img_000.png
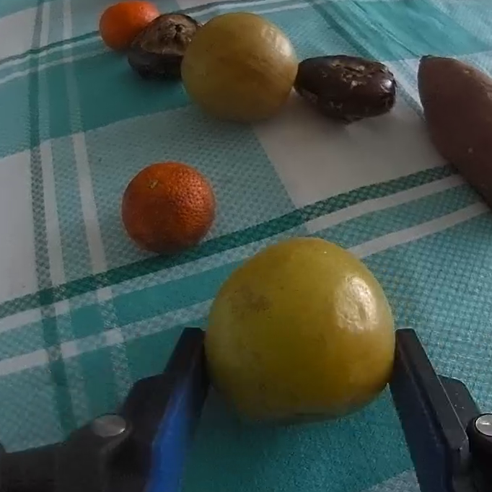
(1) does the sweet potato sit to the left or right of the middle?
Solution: Right
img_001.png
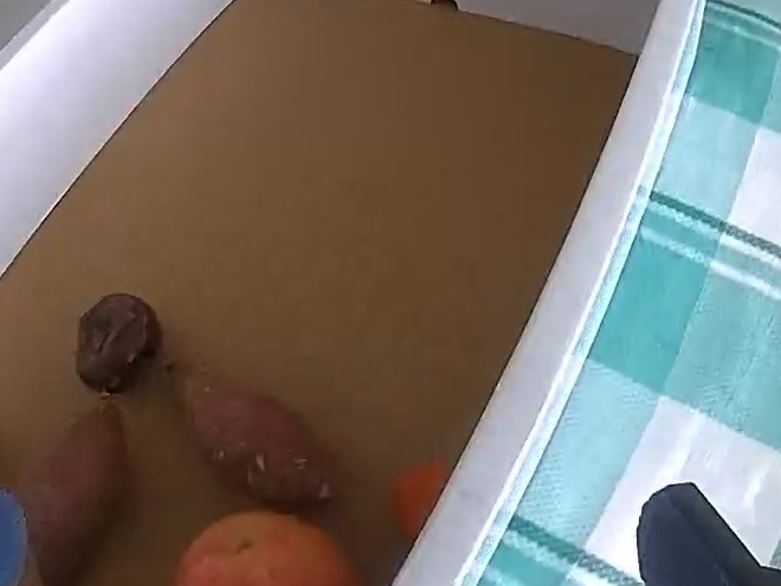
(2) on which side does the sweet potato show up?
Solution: Left
